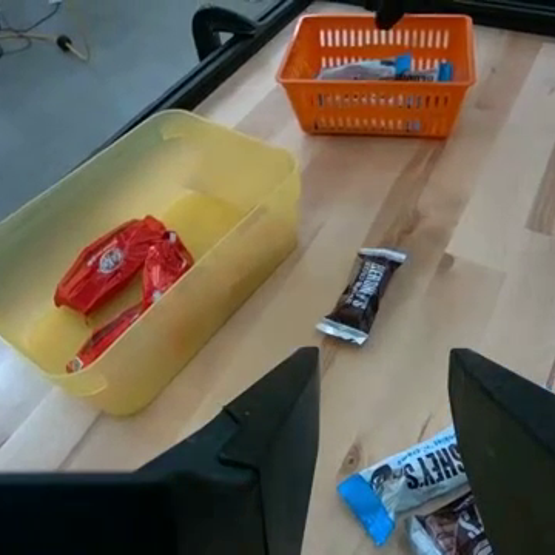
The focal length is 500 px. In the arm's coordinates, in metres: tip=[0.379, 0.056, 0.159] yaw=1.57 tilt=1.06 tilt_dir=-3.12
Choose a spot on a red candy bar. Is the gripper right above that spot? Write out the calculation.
Red candy bar: pixel (108, 262)
Going straight down, the gripper lands at: (376, 551)
Gap right in the picture ~ -0.168 m
Gap up in the picture ~ 0.164 m
Picture right, in the arm's axes = (cos(yaw), sin(yaw)) = (cos(1.57), sin(1.57)) = (0.001, 1.000)
Picture up, in the arm's axes = (-sin(yaw), cos(yaw)) = (-1.000, 0.001)
Move = gap right * picture right + gap up * picture up = -0.168 * (0.001, 1.000) + 0.164 * (-1.000, 0.001) = (-0.164, -0.168) m
New position = tip + move = (0.379, 0.056) + (-0.164, -0.168) = (0.215, -0.112) m
Distance to move = sqrt((-0.164)**2 + (-0.168)**2) = 0.235 m
Lined up (within 0.02 m)? 0.235 >= 0.02, so no
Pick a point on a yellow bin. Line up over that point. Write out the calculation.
Yellow bin: pixel (187, 171)
Going straight down, the gripper lands at: (376, 551)
Gap right in the picture ~ -0.133 m
Gap up in the picture ~ 0.254 m
Picture right, in the arm's axes = (cos(yaw), sin(yaw)) = (cos(1.57), sin(1.57)) = (0.001, 1.000)
Picture up, in the arm's axes = (-sin(yaw), cos(yaw)) = (-1.000, 0.001)
Move = gap right * picture right + gap up * picture up = -0.133 * (0.001, 1.000) + 0.254 * (-1.000, 0.001) = (-0.254, -0.133) m
New position = tip + move = (0.379, 0.056) + (-0.254, -0.133) = (0.125, -0.077) m
Distance to move = sqrt((-0.254)**2 + (-0.133)**2) = 0.287 m
Lined up already (within 0.02 m)? 0.287 >= 0.02, so no
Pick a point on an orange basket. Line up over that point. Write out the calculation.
Orange basket: pixel (406, 108)
Going straight down, the gripper lands at: (376, 551)
Gap right in the picture ~ 0.035 m
Gap up in the picture ~ 0.302 m
Picture right, in the arm's axes = (cos(yaw), sin(yaw)) = (cos(1.57), sin(1.57)) = (0.001, 1.000)
Picture up, in the arm's axes = (-sin(yaw), cos(yaw)) = (-1.000, 0.001)
Move = gap right * picture right + gap up * picture up = 0.035 * (0.001, 1.000) + 0.302 * (-1.000, 0.001) = (-0.302, 0.035) m
New position = tip + move = (0.379, 0.056) + (-0.302, 0.035) = (0.077, 0.091) m
Distance to move = sqrt((-0.302)**2 + 0.035**2) = 0.304 m
Lined up already (within 0.02 m)? 0.304 >= 0.02, so no
